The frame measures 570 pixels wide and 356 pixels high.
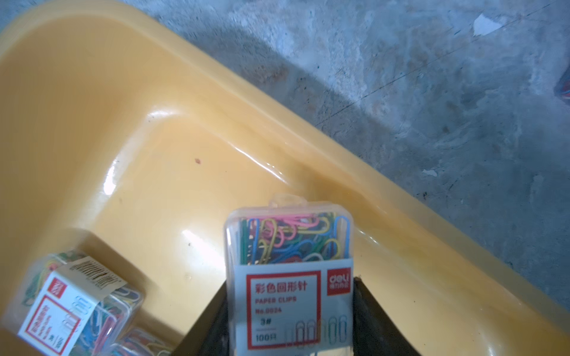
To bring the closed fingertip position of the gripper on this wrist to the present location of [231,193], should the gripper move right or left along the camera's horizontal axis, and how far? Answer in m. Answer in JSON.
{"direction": "left", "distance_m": 0.043}

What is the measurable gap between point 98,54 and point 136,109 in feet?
0.135

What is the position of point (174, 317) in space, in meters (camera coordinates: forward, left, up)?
(0.147, 0.085, -0.097)

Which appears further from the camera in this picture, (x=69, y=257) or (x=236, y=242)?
(x=69, y=257)

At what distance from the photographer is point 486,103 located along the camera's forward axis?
150mm

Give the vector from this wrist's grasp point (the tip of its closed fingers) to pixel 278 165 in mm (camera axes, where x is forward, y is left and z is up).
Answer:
(50, 9, 57)

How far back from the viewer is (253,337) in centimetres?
7.4

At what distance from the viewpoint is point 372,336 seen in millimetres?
70

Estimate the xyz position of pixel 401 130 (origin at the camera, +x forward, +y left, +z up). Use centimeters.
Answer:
(15.1, -8.4, 3.2)

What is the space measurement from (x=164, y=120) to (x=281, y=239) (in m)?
0.126

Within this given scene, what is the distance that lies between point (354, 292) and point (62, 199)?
0.202m

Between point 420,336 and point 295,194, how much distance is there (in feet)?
0.448

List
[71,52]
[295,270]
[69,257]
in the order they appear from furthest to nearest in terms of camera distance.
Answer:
[69,257], [71,52], [295,270]

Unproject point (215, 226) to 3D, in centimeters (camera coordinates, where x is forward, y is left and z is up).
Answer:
(14.6, 5.5, -3.4)

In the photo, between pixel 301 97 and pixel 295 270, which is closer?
pixel 295 270

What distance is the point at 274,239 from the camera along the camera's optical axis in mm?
79

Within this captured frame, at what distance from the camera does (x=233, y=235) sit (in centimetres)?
7.8

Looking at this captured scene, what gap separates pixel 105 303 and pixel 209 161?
10.7cm

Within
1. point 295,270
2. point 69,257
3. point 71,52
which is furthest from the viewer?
point 69,257

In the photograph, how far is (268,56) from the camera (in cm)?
15.0

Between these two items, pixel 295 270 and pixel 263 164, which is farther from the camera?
pixel 263 164

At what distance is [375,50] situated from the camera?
5.91 inches

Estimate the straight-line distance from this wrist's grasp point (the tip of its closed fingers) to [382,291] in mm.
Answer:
92

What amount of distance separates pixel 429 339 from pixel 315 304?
0.136 m

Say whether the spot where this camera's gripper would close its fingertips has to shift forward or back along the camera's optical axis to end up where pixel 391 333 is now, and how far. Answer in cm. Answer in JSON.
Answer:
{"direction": "back", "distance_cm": 3.1}

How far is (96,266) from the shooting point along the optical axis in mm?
142

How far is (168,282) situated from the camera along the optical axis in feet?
0.482
